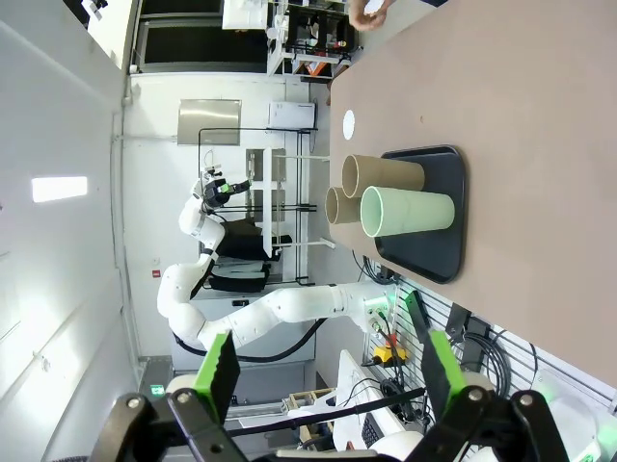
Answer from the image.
[request] I'm about to grab the mint cup at x=390, y=212. How wide is it? [inches]
[reply] Roughly 2.8in.
[request] Between the black tray and the mint cup at x=390, y=212, which is nearer the lens?
[reply] The mint cup.
